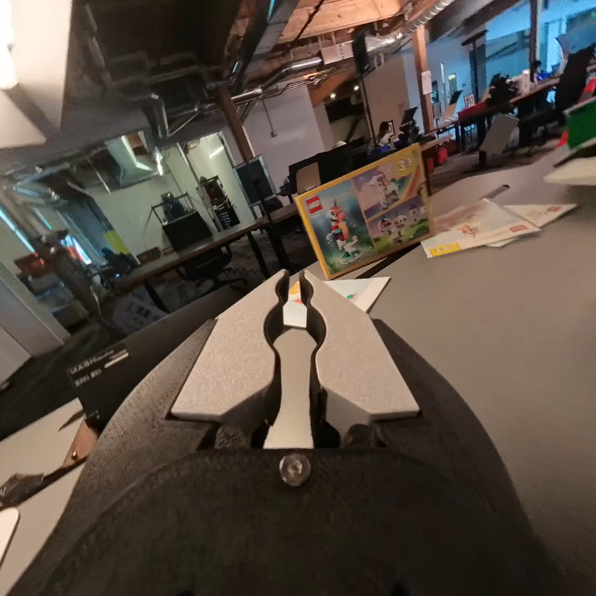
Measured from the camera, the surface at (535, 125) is 3.42 m away.
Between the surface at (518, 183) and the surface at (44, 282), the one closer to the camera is the surface at (518, 183).
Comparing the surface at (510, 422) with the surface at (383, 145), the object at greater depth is the surface at (383, 145).
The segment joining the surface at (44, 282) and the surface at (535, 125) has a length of 7.84 m.
